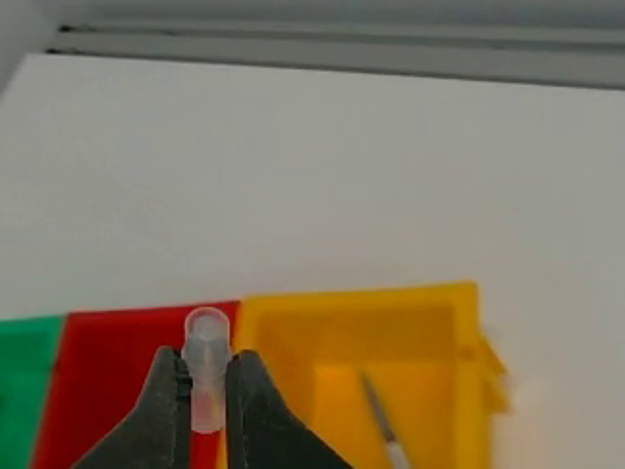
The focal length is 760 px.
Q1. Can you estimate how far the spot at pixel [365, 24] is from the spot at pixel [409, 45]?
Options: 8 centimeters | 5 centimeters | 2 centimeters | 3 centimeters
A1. 5 centimeters

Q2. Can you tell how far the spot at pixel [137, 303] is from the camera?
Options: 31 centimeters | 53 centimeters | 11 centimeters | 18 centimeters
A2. 53 centimeters

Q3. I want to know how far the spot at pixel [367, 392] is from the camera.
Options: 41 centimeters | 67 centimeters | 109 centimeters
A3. 41 centimeters

